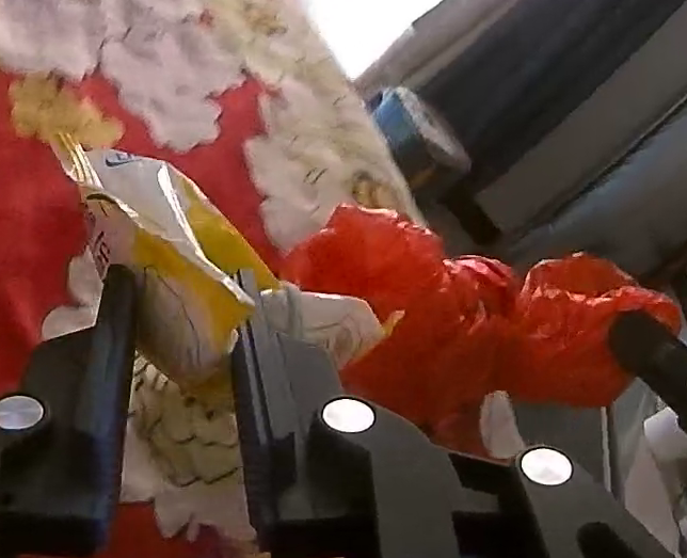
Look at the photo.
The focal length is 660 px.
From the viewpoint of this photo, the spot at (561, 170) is 2124 mm away.
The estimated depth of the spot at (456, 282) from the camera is 221 mm.
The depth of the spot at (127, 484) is 157 mm.
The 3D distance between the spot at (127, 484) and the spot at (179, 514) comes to 17 mm.
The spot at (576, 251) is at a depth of 1906 mm.
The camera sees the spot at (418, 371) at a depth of 213 mm.
